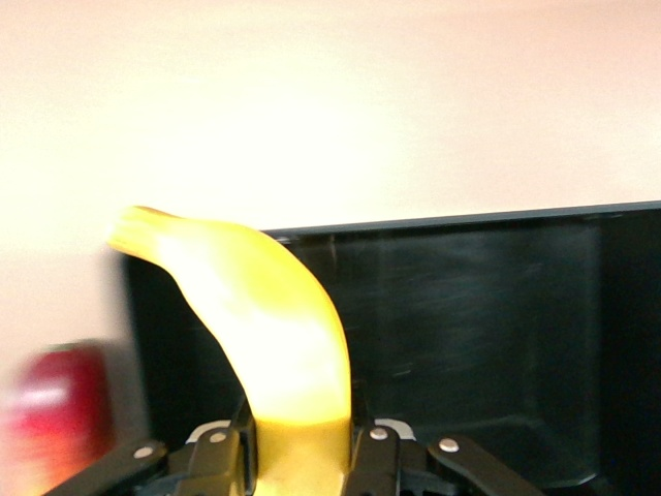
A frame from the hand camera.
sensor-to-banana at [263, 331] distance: 11.5 cm
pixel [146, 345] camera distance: 30.7 cm
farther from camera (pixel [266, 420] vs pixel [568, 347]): pixel [568, 347]
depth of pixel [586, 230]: 30.2 cm
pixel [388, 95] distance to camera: 28.8 cm
